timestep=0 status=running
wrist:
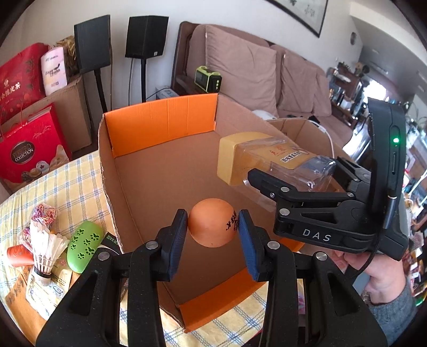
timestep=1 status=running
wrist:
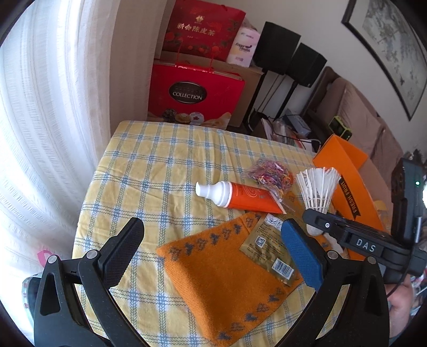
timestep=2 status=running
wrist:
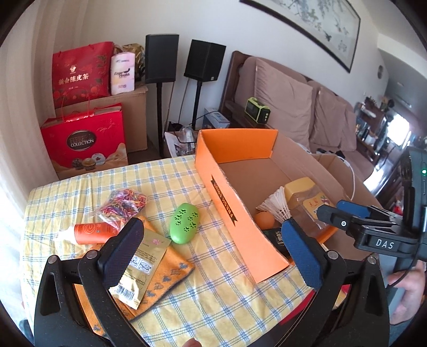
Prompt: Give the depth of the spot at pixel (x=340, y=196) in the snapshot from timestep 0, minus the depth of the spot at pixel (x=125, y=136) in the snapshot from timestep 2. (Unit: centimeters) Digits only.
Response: -49.3

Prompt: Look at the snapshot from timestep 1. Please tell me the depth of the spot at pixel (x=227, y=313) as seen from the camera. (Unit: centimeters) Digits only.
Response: 11.3

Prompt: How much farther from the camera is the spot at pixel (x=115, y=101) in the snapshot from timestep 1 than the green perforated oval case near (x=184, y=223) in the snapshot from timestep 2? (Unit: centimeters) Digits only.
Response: 4.8

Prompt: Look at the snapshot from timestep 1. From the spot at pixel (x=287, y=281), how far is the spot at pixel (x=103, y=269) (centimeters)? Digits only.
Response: 19.5

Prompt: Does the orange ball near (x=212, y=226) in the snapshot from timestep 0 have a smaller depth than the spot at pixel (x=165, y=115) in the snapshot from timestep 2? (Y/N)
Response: Y

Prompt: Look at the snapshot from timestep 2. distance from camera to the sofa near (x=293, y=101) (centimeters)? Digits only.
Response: 89.3

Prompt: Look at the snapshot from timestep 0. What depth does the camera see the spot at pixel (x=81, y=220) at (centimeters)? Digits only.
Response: 18.2

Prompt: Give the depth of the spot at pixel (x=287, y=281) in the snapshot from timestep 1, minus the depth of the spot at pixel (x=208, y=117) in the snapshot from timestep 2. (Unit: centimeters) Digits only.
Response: -84.9

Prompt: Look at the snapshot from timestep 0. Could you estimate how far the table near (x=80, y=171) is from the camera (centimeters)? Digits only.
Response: 23.9

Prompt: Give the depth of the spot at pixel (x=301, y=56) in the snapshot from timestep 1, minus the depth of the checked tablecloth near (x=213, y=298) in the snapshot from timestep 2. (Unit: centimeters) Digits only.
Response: 41.5

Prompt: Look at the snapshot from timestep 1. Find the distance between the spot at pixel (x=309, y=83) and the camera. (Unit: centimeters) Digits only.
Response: 69.7

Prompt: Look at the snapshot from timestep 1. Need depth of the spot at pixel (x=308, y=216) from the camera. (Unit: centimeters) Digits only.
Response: 16.8

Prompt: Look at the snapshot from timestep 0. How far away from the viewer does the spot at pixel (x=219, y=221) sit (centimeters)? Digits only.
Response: 10.8

